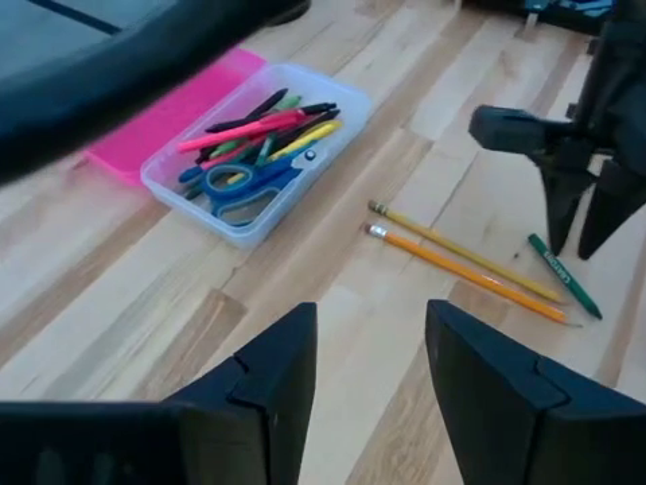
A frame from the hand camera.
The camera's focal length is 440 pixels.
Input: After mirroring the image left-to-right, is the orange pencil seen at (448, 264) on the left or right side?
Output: Left.
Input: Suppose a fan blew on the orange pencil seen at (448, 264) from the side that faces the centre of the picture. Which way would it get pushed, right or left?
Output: Right.
